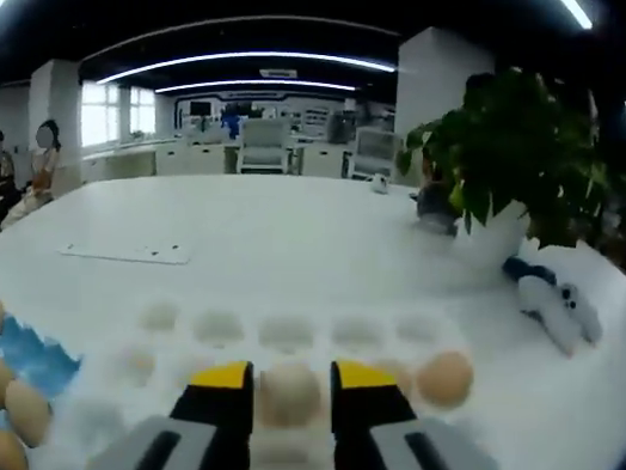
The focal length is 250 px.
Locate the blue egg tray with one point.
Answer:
[26, 362]

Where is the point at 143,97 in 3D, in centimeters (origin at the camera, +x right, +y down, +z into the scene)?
(-433.2, -372.6, 476.6)

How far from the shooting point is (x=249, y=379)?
0.083m

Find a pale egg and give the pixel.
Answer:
(289, 395)

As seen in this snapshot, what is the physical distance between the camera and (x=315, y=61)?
4953 millimetres

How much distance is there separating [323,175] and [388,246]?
2112 millimetres

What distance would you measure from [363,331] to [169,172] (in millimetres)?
2656

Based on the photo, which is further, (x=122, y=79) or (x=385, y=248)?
(x=122, y=79)

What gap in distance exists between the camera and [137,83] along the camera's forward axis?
174.46 inches

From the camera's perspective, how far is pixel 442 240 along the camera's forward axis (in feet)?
1.479

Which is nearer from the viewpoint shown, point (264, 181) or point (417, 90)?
point (264, 181)

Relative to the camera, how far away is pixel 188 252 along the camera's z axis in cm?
32.3

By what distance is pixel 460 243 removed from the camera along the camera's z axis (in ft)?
1.395

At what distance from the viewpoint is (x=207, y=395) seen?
6.7cm

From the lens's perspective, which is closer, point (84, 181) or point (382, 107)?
point (84, 181)

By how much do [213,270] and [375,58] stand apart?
5.340 meters

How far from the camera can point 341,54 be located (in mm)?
3936

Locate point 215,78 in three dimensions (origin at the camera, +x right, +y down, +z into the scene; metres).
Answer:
(-2.392, -4.072, 5.184)

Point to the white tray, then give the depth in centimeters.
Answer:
[287,335], 19.2 centimeters

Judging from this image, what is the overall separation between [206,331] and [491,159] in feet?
1.228
